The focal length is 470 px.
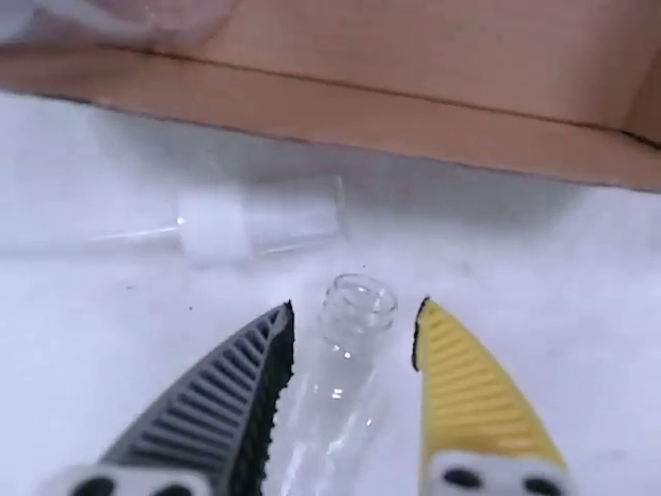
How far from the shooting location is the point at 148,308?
0.540 ft

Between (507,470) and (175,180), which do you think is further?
(175,180)

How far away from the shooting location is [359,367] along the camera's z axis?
0.167 m

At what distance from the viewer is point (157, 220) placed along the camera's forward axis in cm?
15.2

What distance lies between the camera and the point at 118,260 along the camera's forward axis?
0.158 metres

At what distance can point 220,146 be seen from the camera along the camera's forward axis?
0.141m

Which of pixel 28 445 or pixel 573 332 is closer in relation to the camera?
pixel 573 332

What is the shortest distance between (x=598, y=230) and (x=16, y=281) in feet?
0.637

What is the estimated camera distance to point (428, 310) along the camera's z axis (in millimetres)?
125

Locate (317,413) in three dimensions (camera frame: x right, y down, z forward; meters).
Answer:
(-0.005, 0.062, 0.176)

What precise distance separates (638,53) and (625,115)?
1.6 cm

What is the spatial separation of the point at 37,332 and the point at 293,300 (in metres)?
0.097

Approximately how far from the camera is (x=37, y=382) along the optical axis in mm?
181

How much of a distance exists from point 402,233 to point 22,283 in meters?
0.133

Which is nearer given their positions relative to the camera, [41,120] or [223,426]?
[223,426]

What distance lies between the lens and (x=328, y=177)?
0.141 meters

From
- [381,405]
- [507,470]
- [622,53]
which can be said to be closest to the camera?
[507,470]

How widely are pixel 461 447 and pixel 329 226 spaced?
7.7 centimetres

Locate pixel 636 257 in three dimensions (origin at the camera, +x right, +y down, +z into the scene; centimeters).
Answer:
(9.5, 0.3, 14.5)

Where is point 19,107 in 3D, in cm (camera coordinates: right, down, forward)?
(-9.5, -4.3, 14.1)

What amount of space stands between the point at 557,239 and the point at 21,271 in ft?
0.586

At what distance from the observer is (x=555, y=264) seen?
147 millimetres

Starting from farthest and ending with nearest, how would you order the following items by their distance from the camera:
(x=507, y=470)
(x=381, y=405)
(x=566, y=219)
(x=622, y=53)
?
(x=381, y=405), (x=566, y=219), (x=622, y=53), (x=507, y=470)
